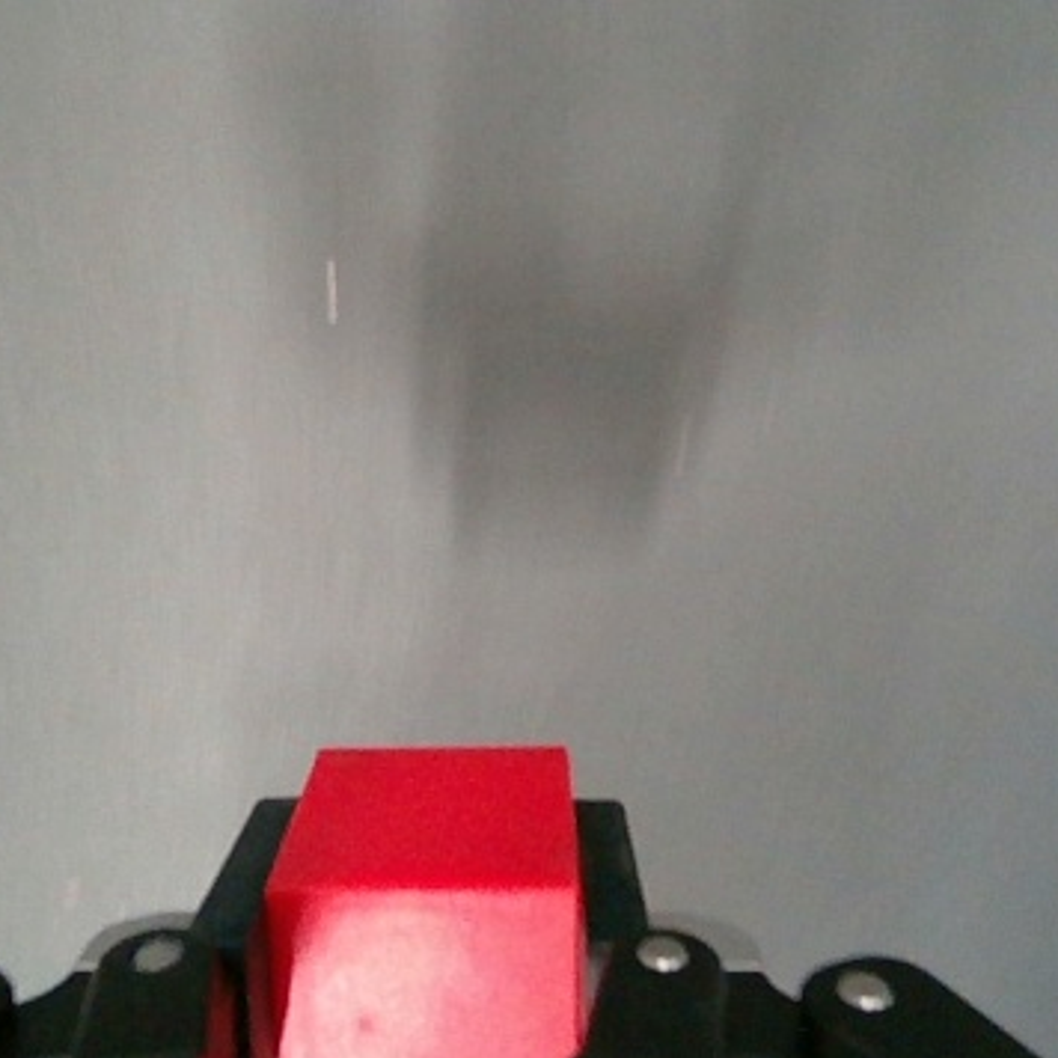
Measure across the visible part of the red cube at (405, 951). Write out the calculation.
Actual size ~ 3.6 cm
Endpoints: (265, 951), (586, 951)
Size in pixels = 586 - 265 = 321 px
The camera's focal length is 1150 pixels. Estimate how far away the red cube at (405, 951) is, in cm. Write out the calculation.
Depth = focal length * actual size / size in pixels = 1150 * 3.6 / 321 = 12.9 cm
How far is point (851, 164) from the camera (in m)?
0.195
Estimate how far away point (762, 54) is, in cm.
18.8
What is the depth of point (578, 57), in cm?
18.7
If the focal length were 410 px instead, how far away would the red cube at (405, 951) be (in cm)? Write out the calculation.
Depth = focal length * actual size / size in pixels = 410 * 3.6 / 321 = 4.6 cm
